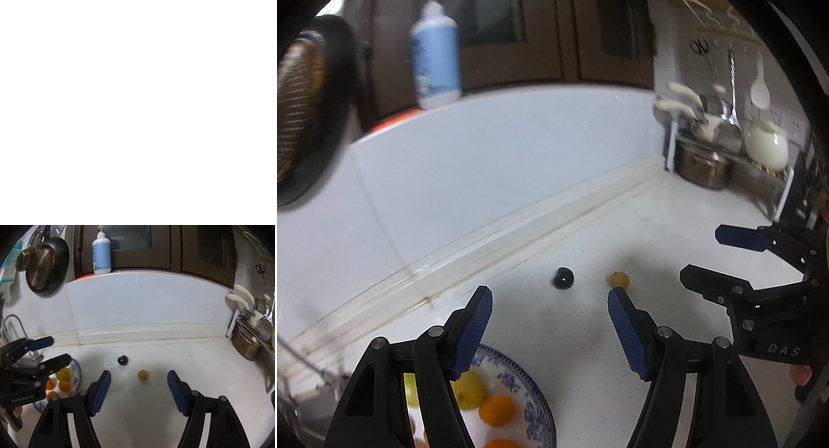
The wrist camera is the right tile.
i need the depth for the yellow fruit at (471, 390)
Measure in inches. 6
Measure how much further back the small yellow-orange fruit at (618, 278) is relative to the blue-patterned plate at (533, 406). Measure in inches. 5
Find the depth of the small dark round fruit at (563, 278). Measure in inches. 11
